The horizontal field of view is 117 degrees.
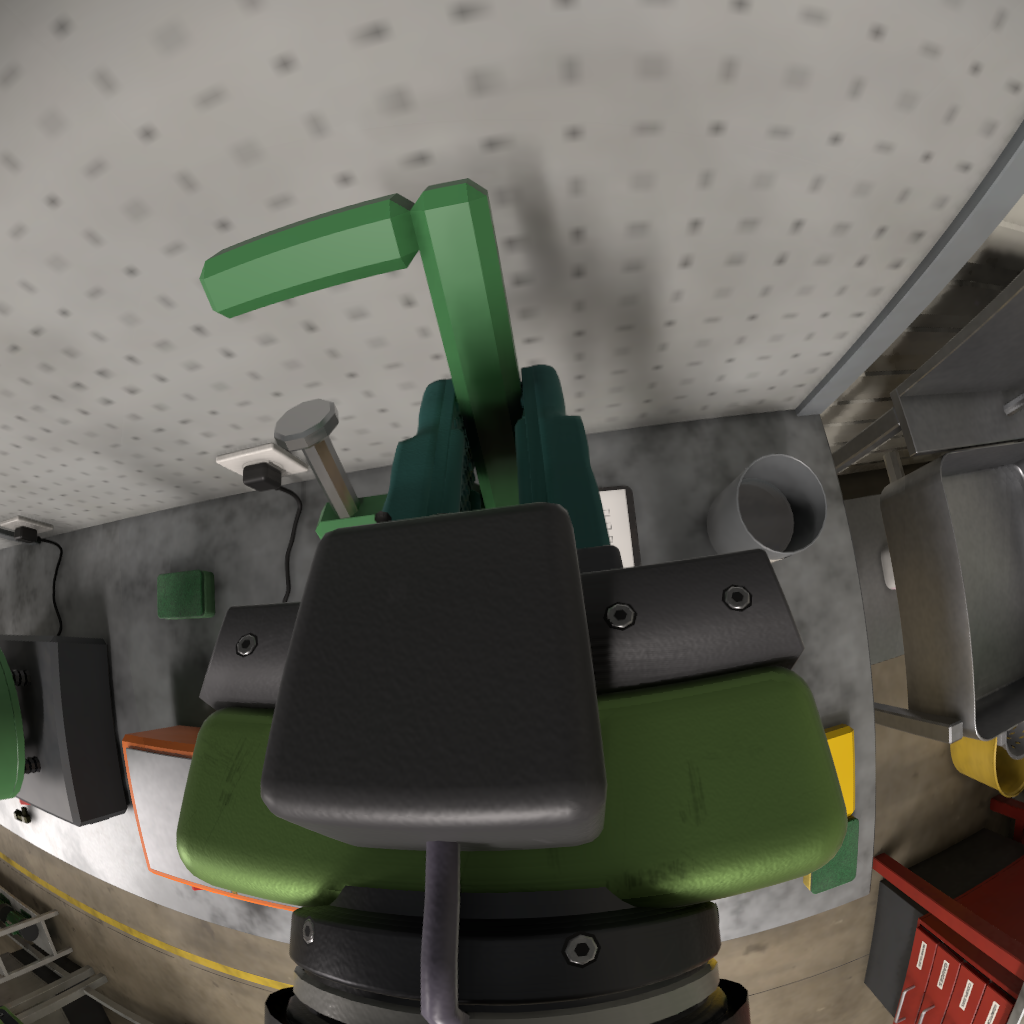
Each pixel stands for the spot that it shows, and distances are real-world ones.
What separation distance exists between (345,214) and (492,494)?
0.307ft

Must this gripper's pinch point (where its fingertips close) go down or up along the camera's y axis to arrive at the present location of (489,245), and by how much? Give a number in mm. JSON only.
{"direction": "up", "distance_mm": 30}

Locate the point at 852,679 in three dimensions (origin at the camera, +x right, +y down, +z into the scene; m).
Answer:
(0.415, 0.204, 0.488)

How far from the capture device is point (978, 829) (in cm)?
100.4

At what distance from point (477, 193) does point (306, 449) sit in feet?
0.30

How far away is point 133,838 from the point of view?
0.54 metres

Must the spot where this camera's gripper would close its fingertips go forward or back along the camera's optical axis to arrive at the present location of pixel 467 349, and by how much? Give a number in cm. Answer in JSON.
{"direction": "back", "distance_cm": 3.3}

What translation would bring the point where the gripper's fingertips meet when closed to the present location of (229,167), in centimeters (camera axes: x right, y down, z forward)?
(-13.3, -13.6, 2.2)

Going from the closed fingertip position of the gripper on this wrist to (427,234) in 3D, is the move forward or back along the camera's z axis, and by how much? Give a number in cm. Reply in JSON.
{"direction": "back", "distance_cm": 5.4}

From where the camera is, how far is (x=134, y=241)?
198mm

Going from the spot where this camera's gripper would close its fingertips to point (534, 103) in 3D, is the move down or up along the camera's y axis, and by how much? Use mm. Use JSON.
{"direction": "up", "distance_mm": 154}

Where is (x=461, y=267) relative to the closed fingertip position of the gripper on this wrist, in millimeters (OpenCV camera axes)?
(-7, -25, -48)

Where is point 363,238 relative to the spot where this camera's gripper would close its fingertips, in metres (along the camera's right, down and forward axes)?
(-0.029, -0.031, -0.055)

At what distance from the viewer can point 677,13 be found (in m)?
0.12

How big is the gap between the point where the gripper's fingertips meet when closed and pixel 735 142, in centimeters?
20.7

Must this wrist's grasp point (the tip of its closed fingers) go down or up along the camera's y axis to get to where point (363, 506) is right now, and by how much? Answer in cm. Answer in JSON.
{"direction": "down", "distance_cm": 3.0}

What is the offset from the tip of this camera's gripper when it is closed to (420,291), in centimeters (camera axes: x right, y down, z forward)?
(-5.6, -11.4, 15.2)

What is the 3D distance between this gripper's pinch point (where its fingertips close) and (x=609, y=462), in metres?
0.45

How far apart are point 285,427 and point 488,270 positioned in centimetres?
7.8

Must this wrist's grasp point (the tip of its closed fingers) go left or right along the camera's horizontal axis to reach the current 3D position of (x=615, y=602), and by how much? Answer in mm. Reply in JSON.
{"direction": "right", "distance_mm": 20}
